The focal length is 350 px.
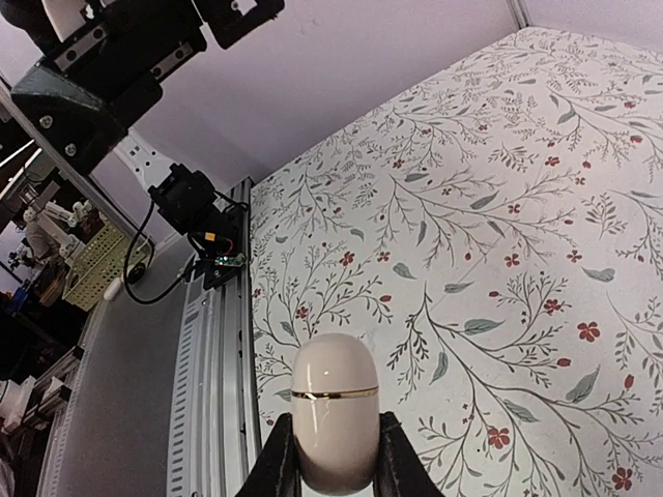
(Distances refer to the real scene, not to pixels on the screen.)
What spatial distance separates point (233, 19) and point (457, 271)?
0.861 ft

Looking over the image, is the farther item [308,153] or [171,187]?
[308,153]

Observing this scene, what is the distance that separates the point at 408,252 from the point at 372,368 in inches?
10.70

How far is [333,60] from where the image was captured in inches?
24.95

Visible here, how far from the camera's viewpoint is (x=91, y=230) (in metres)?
1.119

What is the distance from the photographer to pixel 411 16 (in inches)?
23.76

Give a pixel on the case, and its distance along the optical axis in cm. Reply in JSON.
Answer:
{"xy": [334, 404], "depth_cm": 7.2}

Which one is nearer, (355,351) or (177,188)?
(355,351)

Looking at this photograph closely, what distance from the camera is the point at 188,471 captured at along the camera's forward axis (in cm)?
28.8

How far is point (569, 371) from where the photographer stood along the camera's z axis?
0.188 meters

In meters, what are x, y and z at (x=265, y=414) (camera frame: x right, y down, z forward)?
(-0.062, 0.155, 0.297)

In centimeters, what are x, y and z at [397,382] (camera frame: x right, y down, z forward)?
(5.0, 10.6, 25.6)

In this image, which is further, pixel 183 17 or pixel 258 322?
pixel 258 322

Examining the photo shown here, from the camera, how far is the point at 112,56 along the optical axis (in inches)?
6.07

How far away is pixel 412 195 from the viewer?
0.403m

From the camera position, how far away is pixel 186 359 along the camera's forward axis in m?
0.414

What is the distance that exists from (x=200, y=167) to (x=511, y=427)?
710 millimetres

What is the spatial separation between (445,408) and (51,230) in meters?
1.415
